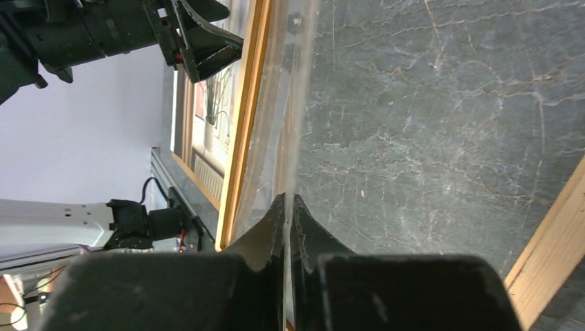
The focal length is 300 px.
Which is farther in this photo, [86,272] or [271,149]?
[271,149]

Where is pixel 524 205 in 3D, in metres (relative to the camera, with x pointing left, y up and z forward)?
(-0.124, -0.021, 0.157)

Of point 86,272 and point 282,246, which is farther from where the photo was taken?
point 282,246

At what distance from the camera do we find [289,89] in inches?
12.61

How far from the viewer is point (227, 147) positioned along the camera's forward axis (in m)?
0.43

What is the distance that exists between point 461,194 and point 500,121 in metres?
0.05

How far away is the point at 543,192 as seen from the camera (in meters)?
0.15

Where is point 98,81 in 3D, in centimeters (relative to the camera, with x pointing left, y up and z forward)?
(45.7, 20.2, 70.4)

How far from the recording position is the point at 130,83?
0.74m

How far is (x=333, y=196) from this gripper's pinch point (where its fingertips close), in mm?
129

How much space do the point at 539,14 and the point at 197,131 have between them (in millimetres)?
479

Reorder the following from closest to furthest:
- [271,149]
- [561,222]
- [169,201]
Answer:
[561,222]
[271,149]
[169,201]

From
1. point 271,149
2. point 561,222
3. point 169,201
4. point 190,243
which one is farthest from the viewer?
point 169,201

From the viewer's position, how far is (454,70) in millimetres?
181

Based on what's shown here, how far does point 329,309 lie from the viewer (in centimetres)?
3.0

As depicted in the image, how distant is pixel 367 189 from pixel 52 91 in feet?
2.49

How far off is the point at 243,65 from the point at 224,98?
0.10 metres

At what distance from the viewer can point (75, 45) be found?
284 mm

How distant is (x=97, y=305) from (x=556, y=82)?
0.640 ft

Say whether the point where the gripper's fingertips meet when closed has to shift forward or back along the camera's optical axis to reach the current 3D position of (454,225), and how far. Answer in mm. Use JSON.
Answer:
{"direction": "forward", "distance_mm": 37}

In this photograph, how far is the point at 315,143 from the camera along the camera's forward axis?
0.29 metres

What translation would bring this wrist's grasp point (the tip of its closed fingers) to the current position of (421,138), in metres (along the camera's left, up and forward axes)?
(-0.090, 0.036, 0.052)

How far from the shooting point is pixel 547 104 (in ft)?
0.48

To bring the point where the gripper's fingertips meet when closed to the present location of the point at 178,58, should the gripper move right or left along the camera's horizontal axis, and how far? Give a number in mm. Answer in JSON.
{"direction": "left", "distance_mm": 121}

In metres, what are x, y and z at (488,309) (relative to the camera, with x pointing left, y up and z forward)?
(-0.020, -0.014, 0.030)

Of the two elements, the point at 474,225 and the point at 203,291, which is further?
the point at 474,225

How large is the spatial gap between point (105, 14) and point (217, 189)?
0.27m
